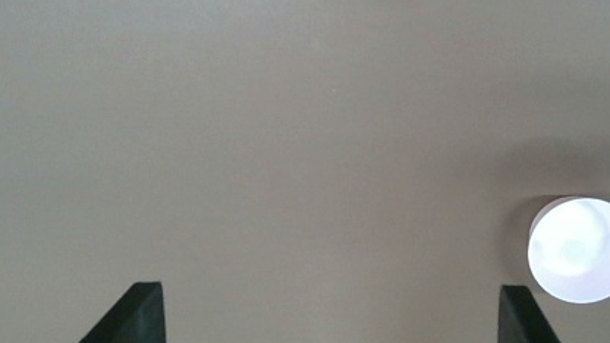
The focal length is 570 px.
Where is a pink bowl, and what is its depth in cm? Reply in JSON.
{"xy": [582, 251], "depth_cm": 63.9}
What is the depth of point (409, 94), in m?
0.630
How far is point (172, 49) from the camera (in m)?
0.635
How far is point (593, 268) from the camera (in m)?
0.637
